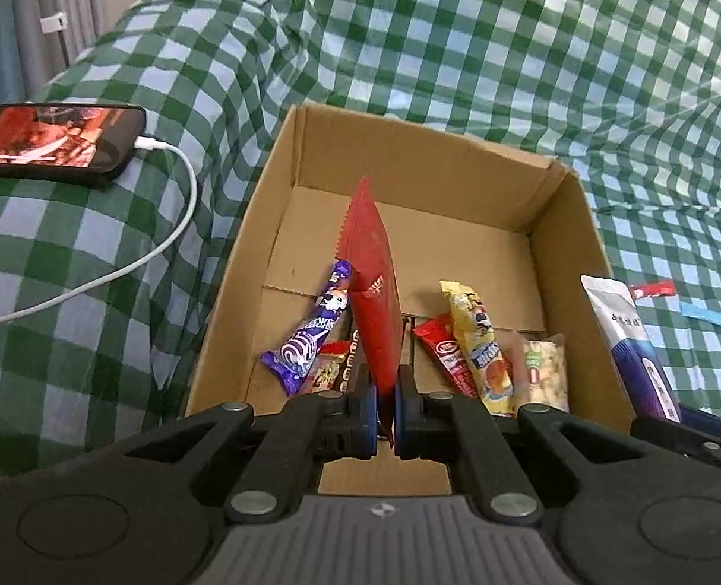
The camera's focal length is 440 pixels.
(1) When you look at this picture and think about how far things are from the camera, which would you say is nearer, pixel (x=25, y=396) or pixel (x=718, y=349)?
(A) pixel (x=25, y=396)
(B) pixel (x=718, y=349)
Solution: A
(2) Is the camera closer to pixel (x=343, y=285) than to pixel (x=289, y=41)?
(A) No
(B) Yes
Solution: B
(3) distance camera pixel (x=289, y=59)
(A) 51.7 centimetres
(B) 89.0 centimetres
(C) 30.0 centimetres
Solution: A
